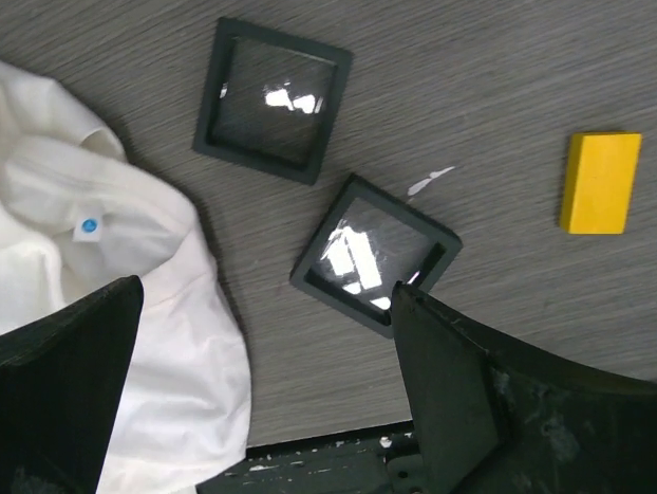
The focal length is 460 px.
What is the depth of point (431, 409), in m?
0.11
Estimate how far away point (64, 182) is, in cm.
24.4
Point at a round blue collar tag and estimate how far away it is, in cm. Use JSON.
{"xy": [88, 225], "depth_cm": 26.7}
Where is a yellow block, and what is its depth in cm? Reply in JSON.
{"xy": [600, 181], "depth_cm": 22.4}
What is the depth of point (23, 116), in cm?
26.0
